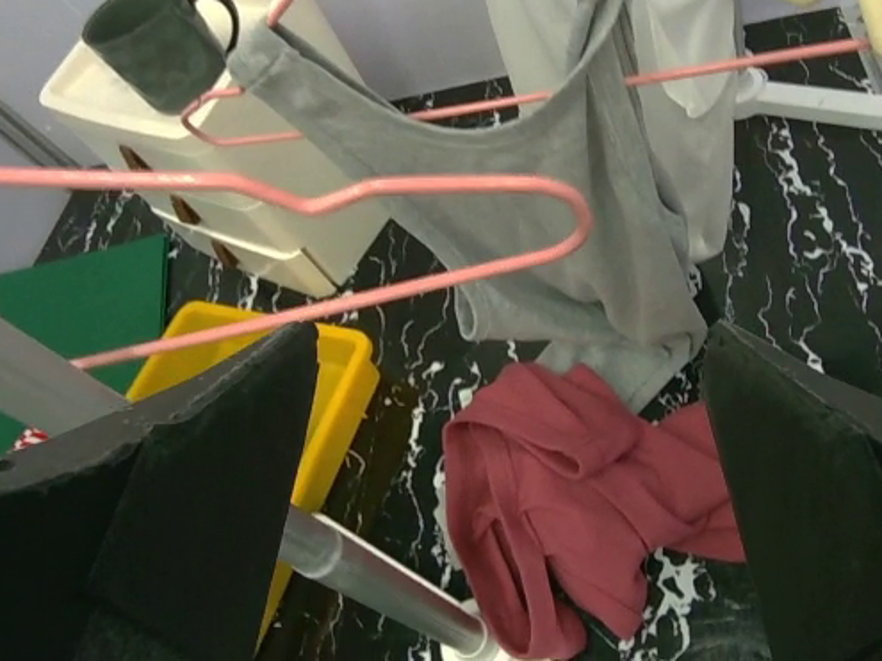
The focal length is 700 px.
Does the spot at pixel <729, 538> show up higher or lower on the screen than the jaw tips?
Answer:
Lower.
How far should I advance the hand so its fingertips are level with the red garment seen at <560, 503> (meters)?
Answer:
Approximately 0.099 meters.
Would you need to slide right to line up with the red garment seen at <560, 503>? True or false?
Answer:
true
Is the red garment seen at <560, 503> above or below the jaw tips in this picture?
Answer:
Below.
